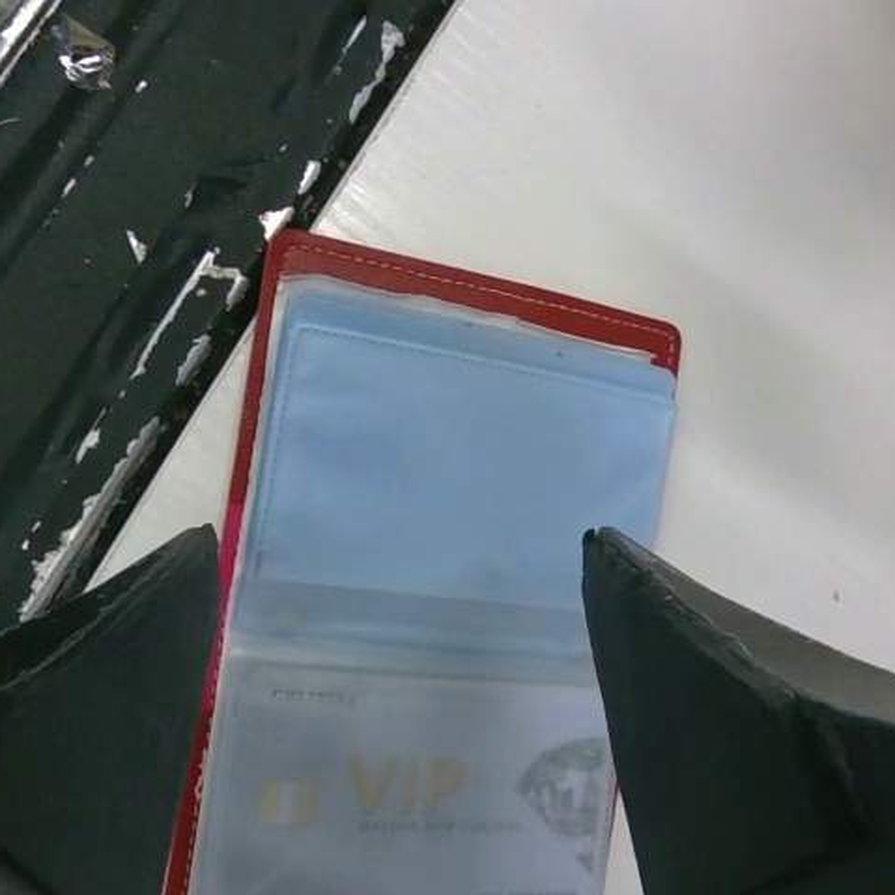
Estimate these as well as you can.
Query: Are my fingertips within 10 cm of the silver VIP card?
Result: Yes
